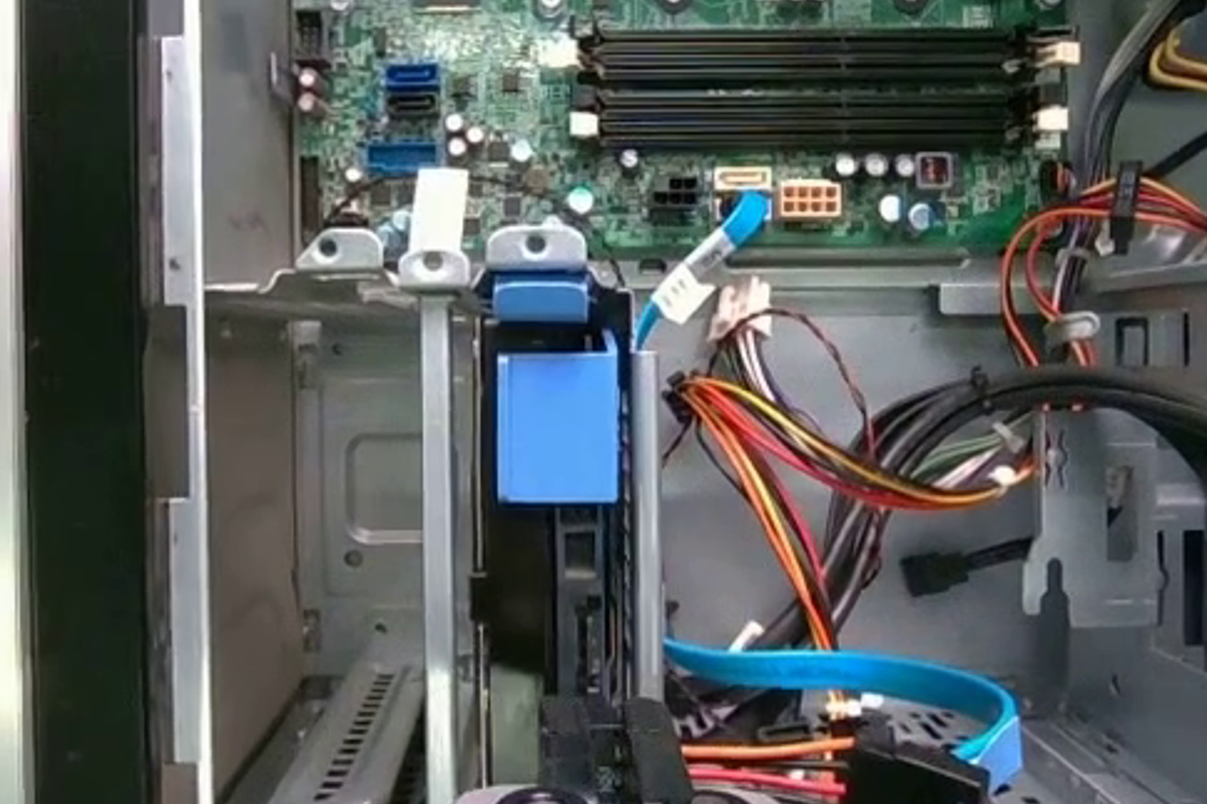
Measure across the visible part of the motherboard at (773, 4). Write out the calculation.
Physical size ≈ 24.2 cm
Edges: (299, 4), (1063, 4)
Apparent size = 1063 - 299 = 764 px
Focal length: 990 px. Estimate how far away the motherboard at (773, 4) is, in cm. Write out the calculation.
Distance = focal length * physical size / apparent size = 990 * 24.2 / 764 = 31.4 cm
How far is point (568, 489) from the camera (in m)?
0.17
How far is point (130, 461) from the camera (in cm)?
15.7
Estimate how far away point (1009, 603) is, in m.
0.33
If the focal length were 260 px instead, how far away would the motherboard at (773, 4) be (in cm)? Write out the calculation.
Distance = focal length * physical size / apparent size = 260 * 24.2 / 764 = 8.2 cm
